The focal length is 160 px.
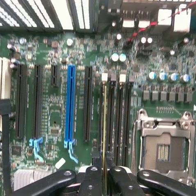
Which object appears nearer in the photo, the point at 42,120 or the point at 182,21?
the point at 182,21

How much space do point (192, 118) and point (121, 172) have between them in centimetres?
14.0

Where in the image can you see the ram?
(103, 122)

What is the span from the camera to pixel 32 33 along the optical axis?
198mm

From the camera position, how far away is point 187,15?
0.571ft

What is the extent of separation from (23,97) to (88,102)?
3.13 inches

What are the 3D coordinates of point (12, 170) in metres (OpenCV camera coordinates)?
(-0.108, 0.092, 0.197)

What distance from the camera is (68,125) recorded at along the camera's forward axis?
189mm

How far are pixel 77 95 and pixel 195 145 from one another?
16.0 cm

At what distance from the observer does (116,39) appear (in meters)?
0.192

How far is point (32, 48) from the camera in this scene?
19.8 cm

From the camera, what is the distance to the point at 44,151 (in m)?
0.198

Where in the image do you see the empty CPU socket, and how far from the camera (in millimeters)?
(163, 149), 199 millimeters

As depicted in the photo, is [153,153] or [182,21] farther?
[153,153]

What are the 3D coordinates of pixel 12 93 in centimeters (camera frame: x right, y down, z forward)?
(-10.8, -0.6, 19.7)

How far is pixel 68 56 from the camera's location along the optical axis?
0.199 meters

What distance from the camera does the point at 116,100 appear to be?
0.654 ft
